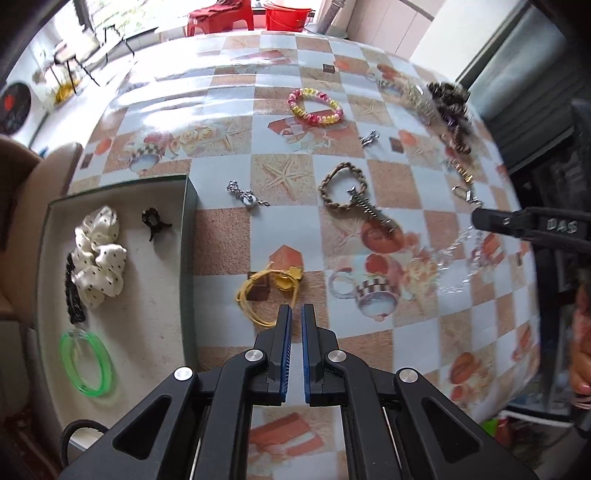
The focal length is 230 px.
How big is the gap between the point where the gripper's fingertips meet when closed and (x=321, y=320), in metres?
0.07

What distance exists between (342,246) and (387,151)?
0.15 meters

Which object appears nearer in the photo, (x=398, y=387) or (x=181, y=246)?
(x=398, y=387)

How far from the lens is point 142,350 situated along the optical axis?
6.29 inches

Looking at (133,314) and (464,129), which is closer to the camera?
(133,314)

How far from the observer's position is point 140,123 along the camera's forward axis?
0.22 metres

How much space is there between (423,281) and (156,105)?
415 mm

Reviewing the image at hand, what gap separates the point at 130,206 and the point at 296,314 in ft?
0.66

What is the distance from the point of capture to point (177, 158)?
0.21 meters

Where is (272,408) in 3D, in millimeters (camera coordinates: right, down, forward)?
(-24, 142, 171)

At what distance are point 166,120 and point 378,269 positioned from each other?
0.31 meters

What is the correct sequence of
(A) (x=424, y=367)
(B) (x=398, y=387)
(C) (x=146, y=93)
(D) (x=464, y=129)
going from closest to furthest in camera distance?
(B) (x=398, y=387) < (A) (x=424, y=367) < (C) (x=146, y=93) < (D) (x=464, y=129)

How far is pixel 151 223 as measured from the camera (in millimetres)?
175

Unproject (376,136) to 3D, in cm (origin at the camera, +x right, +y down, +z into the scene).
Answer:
(10.1, -15.0, 25.6)

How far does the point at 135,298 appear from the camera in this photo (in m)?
0.17

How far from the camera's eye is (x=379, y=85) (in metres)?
0.29

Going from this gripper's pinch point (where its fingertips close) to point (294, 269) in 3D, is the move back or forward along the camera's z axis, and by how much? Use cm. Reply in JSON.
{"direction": "forward", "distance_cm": 7.2}

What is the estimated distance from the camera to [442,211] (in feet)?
0.82

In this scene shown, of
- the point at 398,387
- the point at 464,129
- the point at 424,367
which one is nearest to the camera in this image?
the point at 398,387

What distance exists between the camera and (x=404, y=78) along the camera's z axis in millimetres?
312

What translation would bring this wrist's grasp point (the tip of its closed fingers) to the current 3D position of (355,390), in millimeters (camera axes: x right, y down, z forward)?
(17, 5, -74)

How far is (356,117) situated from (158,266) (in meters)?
0.29

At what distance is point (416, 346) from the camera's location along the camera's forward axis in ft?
0.67

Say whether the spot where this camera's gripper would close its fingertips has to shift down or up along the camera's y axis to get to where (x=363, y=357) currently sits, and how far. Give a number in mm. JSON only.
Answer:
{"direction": "down", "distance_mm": 65}

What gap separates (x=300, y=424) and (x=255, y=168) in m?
0.26

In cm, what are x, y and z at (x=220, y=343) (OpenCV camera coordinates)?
(-6.8, 7.9, 17.9)

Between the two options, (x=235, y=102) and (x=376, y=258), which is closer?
(x=376, y=258)
